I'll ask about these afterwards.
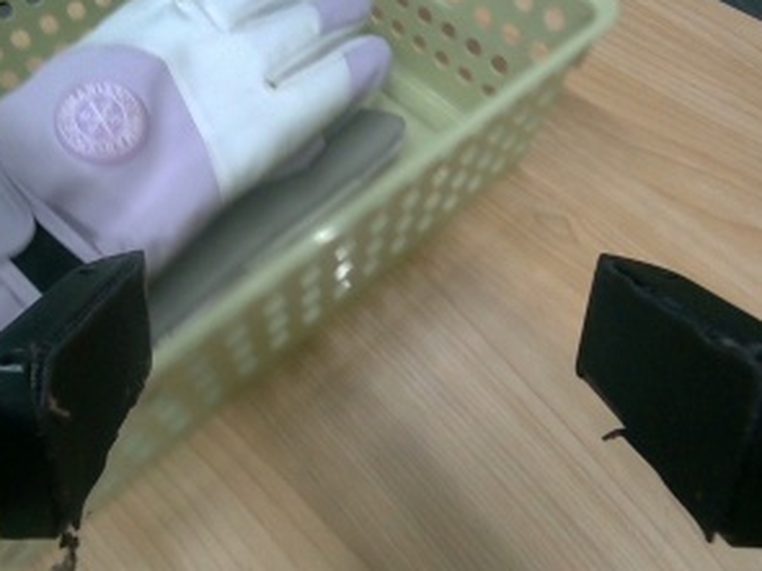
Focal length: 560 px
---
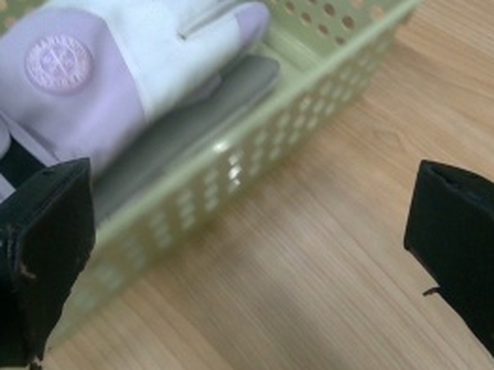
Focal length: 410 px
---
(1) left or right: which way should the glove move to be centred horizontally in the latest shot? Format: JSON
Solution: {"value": "right"}
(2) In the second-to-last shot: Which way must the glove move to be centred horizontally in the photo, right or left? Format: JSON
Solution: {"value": "right"}
